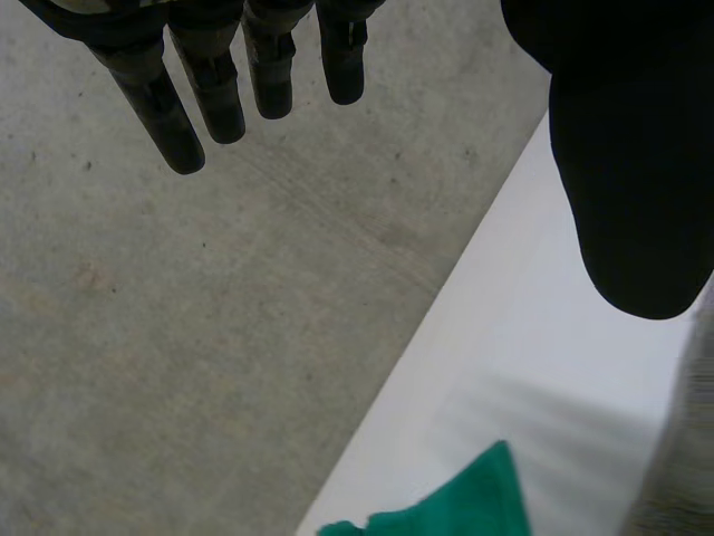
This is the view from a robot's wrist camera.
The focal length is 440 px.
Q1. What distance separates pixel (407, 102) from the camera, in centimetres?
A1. 67.0 cm.

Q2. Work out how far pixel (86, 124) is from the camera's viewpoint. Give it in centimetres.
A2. 55.0 cm.

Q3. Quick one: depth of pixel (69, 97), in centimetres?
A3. 54.6 cm.

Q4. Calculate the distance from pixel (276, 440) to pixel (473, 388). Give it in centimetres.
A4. 30.0 cm.

